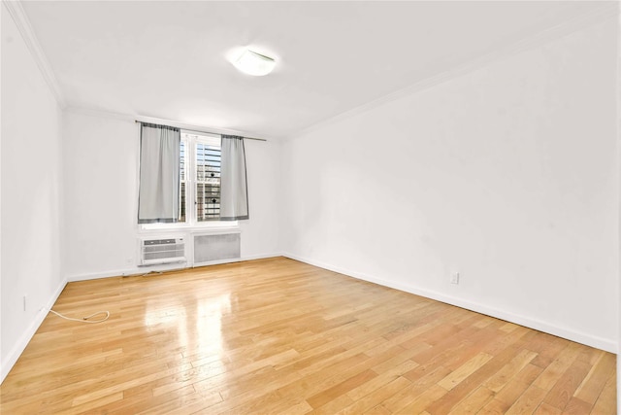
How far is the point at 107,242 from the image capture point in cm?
436

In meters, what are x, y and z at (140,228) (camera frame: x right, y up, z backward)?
(-2.77, -0.35, -4.60)

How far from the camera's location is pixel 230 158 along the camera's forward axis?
5.41m

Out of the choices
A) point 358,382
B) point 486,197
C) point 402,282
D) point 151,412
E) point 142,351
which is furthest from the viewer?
point 402,282

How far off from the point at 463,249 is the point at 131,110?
15.9ft

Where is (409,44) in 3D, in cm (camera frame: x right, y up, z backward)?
(90, 147, -255)

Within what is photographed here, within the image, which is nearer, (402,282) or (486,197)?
(486,197)

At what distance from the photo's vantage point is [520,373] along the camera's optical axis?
1869 mm

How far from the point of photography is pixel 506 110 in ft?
8.72

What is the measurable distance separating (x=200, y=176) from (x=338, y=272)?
10.0 feet

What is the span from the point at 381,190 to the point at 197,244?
3.36 meters

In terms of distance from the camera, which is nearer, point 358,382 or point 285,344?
point 358,382

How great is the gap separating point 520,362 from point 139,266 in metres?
4.97

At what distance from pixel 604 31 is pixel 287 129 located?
4.20 m

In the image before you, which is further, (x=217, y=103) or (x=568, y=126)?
(x=217, y=103)

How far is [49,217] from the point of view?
308 centimetres

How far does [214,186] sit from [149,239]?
1.46m

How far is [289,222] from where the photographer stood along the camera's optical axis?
19.4 ft

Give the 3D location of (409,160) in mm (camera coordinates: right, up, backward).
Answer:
(1237, 579, -3514)

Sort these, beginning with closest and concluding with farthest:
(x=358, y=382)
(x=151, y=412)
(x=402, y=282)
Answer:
(x=151, y=412) < (x=358, y=382) < (x=402, y=282)

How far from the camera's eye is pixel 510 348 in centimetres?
219

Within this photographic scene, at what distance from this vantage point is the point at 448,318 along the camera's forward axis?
9.04 feet

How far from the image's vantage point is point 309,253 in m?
5.35
